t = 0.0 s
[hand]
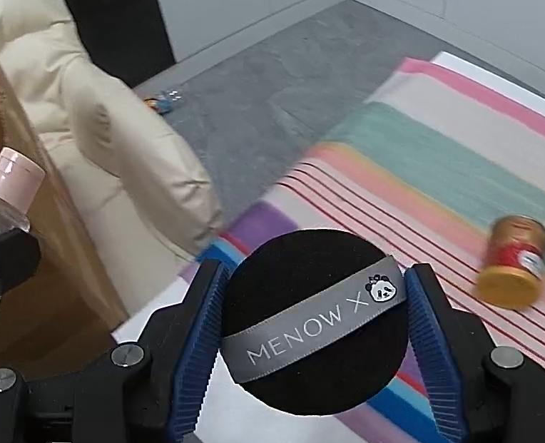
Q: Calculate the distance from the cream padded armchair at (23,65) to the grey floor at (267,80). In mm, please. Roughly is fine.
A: 850 mm
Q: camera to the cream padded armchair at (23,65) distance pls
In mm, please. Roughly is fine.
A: 536 mm
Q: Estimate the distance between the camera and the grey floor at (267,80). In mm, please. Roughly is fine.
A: 1283 mm
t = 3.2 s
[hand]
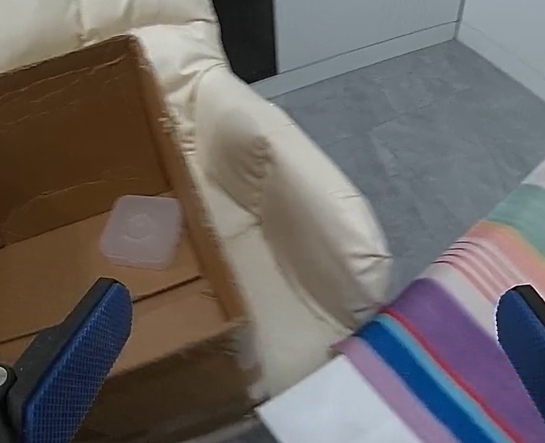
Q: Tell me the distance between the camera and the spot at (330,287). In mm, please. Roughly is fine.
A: 400 mm
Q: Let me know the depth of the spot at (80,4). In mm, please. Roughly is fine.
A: 484 mm
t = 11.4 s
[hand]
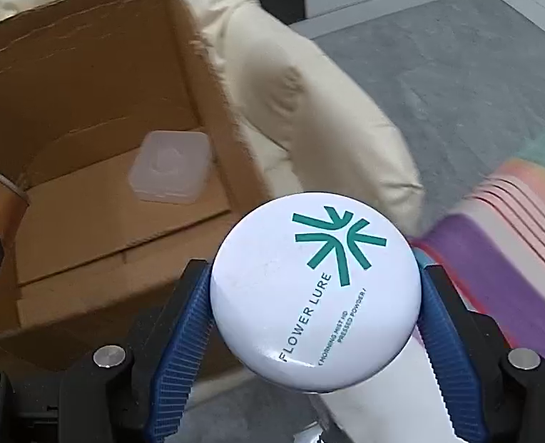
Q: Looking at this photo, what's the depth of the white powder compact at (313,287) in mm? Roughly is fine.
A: 112 mm
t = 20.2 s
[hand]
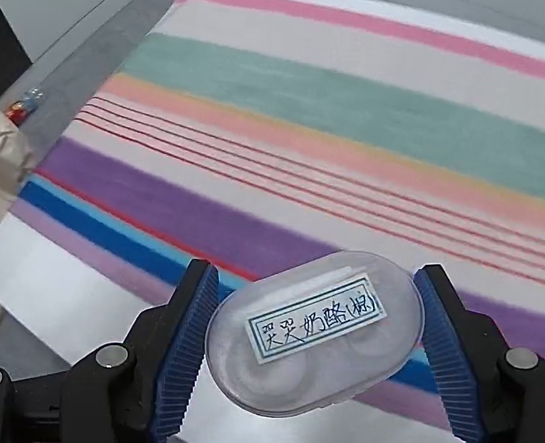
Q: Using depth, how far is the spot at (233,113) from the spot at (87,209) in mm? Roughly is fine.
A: 183 mm
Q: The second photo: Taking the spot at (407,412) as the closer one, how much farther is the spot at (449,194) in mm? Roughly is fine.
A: 705 mm
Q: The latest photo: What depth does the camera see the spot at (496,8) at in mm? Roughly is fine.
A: 997 mm
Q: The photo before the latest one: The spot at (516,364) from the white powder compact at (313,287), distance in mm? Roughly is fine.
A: 55 mm
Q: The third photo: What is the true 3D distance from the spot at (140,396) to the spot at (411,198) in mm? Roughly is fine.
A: 318 mm
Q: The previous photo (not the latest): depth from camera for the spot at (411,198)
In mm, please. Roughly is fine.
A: 354 mm
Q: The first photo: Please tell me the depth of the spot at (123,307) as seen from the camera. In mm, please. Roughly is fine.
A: 434 mm
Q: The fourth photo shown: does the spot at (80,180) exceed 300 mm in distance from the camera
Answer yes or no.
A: Yes
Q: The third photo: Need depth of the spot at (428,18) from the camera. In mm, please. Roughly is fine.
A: 1242 mm
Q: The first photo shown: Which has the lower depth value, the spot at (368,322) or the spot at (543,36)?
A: The spot at (368,322)
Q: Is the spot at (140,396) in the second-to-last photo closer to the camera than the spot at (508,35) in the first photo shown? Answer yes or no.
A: Yes
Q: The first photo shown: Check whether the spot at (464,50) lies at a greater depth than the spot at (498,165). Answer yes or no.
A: Yes
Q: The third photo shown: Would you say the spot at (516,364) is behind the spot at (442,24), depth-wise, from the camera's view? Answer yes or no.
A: No
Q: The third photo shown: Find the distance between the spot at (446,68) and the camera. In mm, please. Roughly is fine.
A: 1115 mm
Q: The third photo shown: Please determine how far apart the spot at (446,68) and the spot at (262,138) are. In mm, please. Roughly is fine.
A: 857 mm
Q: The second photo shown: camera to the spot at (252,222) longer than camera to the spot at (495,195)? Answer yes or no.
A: No
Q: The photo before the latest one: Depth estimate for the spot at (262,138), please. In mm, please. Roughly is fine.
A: 505 mm
